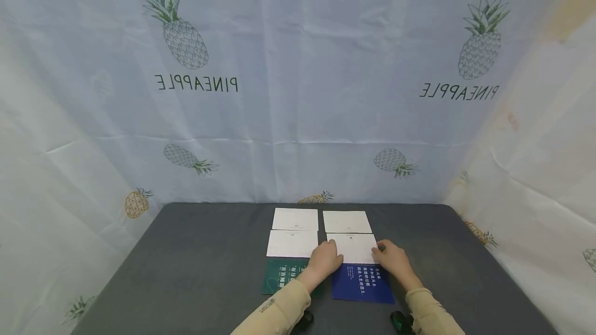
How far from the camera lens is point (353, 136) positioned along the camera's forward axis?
23.28 inches

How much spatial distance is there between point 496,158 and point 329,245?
1.652ft

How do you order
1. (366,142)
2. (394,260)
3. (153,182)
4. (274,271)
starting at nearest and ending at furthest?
(394,260)
(274,271)
(366,142)
(153,182)

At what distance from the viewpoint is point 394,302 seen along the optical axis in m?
0.492

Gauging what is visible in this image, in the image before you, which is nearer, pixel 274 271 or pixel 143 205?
pixel 274 271

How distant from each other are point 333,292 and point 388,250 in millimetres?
172

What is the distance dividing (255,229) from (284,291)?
0.263m

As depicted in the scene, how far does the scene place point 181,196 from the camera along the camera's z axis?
0.735 m

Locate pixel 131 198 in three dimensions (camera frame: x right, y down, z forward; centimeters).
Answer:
(-55.7, 11.6, 71.5)

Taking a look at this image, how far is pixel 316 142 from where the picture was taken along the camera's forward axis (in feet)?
1.952

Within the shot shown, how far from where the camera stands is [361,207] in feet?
2.425

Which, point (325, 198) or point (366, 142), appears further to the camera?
point (325, 198)

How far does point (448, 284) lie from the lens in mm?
515

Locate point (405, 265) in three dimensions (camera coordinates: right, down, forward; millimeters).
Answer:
(239, 246, 480)

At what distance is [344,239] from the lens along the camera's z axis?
62.5 centimetres

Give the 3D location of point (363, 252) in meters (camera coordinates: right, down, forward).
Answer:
(0.179, 0.260, 0.589)

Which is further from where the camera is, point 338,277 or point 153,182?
point 153,182

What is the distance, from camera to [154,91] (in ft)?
1.653

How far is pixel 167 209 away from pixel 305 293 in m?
0.564

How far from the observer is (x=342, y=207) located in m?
0.735

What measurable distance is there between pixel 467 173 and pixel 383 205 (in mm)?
276

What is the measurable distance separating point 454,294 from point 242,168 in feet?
2.109

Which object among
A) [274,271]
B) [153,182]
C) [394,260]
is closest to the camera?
[394,260]
